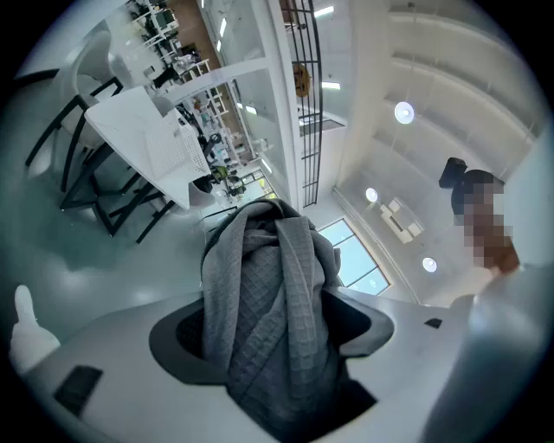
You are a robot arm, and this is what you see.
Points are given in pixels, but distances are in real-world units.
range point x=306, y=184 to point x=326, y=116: 309 cm.
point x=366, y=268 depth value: 470 cm.
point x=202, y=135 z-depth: 250 cm.
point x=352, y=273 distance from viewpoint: 475 cm.
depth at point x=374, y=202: 449 cm.
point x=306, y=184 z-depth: 499 cm.
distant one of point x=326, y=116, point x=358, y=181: Point x=358, y=181.
